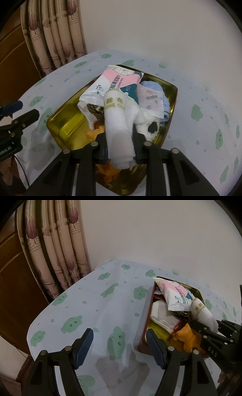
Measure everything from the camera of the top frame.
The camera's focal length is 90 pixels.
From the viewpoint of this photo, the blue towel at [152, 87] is 0.190 metres away.
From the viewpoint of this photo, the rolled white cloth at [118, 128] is 0.082 metres away.
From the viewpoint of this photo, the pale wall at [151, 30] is 0.272 metres away.
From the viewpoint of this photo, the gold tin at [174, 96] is 0.182 metres away.
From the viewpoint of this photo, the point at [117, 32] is 0.372 metres away.
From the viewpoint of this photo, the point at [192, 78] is 0.281 metres away.
